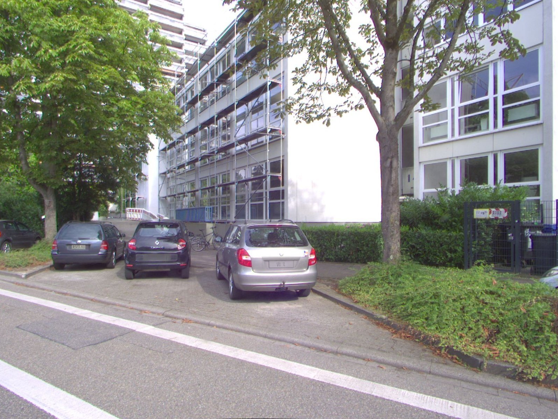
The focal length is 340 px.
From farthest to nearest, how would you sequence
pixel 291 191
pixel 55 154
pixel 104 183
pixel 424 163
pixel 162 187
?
pixel 162 187 → pixel 104 183 → pixel 424 163 → pixel 291 191 → pixel 55 154

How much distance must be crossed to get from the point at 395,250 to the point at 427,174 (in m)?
12.8

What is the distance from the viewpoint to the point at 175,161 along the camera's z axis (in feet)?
96.0

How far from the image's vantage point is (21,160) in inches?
513

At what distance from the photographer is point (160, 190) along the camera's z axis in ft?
98.5

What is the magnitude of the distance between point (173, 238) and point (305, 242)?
407cm

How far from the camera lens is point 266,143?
1715cm

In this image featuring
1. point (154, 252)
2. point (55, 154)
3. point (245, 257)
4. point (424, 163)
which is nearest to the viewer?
point (245, 257)

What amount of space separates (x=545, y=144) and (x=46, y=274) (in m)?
17.6

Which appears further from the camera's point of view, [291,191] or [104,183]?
[104,183]

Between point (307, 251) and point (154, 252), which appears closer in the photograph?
point (307, 251)

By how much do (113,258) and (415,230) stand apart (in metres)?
9.49

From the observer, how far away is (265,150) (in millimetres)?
15238

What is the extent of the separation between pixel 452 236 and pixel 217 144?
15.8m

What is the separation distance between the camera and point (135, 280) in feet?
28.2

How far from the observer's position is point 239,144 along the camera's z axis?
18.6m

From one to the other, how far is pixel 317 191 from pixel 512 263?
25.9 ft

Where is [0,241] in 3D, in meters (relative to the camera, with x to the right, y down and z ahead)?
(-11.24, 1.25, 13.12)

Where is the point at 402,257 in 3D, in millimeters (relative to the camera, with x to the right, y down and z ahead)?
(2389, 886, 6778)

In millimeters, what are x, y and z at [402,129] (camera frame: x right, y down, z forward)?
(2453, -1537, 7004)

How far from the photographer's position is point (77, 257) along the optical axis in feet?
30.9

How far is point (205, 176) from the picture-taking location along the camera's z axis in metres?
23.5

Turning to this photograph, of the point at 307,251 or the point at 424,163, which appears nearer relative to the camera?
the point at 307,251
